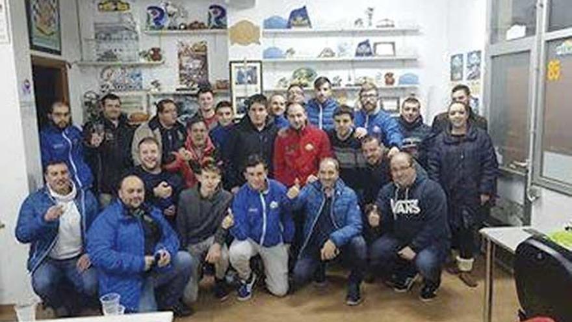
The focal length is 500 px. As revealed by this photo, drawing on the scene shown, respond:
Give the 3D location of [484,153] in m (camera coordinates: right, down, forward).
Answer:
(1.50, -0.05, 3.78)

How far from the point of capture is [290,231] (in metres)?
3.62

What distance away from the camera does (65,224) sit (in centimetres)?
311

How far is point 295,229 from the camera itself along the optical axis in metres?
3.70

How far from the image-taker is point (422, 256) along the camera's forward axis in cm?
337

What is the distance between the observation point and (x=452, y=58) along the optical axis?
5.12m

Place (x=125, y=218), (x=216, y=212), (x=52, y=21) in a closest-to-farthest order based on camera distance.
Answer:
(x=125, y=218) < (x=216, y=212) < (x=52, y=21)

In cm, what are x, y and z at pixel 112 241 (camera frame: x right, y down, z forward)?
(-103, 48, 296)

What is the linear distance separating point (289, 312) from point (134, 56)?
3457 mm

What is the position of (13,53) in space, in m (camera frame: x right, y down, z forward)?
(-1.76, -0.69, 3.21)

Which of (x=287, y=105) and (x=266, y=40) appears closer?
(x=287, y=105)

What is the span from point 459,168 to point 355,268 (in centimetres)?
114

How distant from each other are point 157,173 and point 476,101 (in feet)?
9.37

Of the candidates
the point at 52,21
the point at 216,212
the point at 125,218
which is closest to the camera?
the point at 125,218

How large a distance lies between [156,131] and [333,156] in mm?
1369

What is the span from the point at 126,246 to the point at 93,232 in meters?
0.21

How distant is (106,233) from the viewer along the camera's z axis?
294 centimetres

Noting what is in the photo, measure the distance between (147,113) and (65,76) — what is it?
91cm

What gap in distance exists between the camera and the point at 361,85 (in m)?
5.15

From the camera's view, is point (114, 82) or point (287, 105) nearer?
point (287, 105)

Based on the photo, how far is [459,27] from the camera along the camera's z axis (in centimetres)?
495

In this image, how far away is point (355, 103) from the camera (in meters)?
5.12

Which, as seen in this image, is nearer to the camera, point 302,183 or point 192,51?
point 302,183
